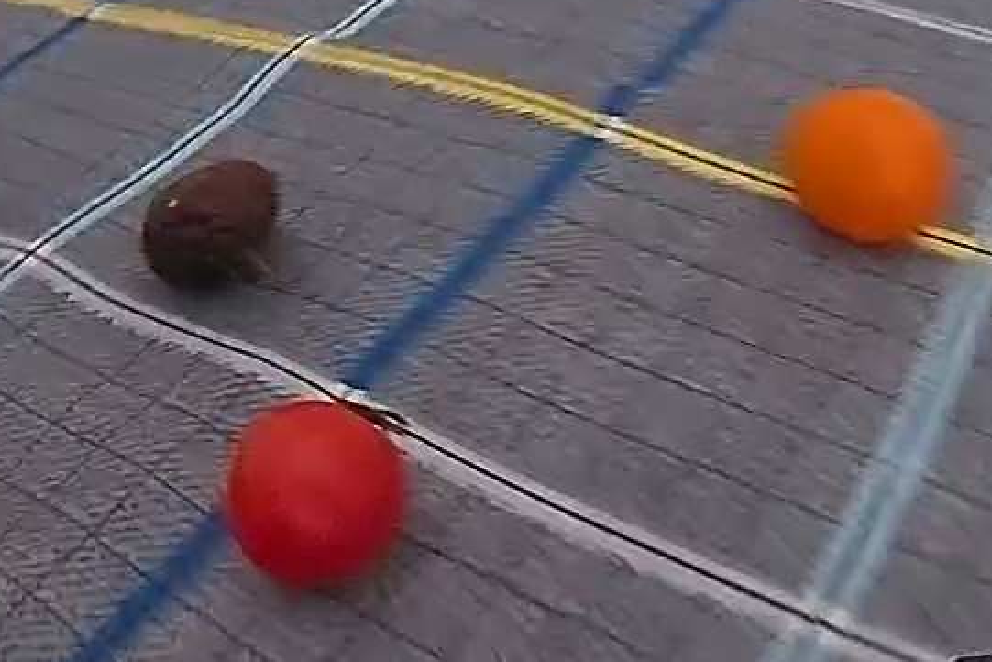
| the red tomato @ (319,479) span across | 30 mm |
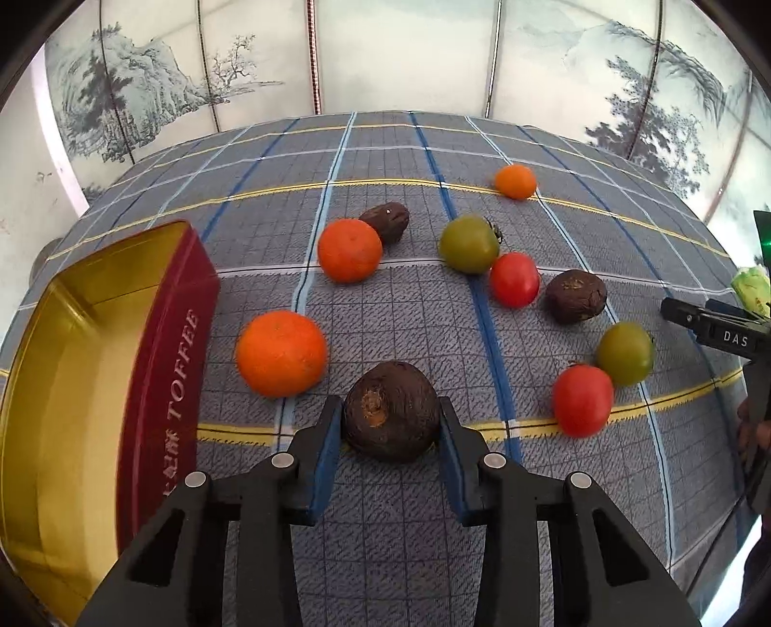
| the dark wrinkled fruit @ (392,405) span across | 34 mm |
